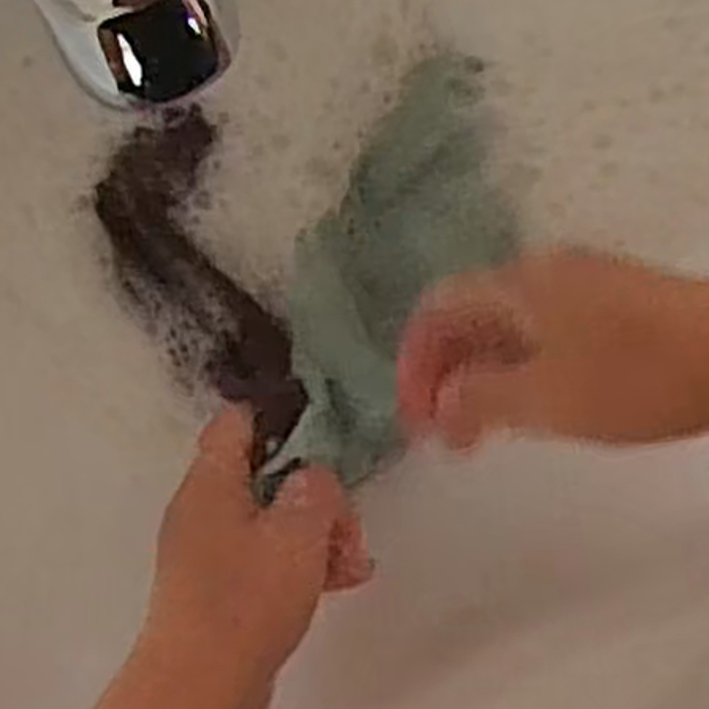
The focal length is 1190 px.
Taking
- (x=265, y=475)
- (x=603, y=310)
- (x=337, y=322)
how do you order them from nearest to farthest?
1. (x=603, y=310)
2. (x=265, y=475)
3. (x=337, y=322)

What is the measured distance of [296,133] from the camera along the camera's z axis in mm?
474

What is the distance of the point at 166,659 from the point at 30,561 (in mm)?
135

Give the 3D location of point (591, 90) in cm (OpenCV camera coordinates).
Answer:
(9.3, -10.3, 46.9)

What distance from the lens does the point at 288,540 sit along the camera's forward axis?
379 millimetres

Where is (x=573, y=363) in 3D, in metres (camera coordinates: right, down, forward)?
(0.063, 0.003, 0.340)

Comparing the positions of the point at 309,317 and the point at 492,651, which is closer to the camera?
the point at 492,651

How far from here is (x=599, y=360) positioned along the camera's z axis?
1.089 feet

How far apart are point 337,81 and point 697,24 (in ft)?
0.46

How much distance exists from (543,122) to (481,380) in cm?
14.0

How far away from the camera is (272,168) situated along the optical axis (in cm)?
47.7

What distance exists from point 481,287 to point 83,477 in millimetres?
200

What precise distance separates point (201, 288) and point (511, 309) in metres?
0.17

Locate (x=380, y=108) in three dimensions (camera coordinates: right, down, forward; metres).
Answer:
(0.010, -0.097, 0.473)

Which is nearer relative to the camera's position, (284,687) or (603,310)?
(603,310)

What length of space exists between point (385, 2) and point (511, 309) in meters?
0.17

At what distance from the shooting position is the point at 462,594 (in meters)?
0.43

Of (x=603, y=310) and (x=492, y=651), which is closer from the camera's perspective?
(x=603, y=310)

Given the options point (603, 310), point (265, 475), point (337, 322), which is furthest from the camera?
point (337, 322)

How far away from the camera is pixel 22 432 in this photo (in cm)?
47.3

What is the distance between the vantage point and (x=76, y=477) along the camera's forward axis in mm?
479

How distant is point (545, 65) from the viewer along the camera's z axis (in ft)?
1.53

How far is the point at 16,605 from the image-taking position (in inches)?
17.97
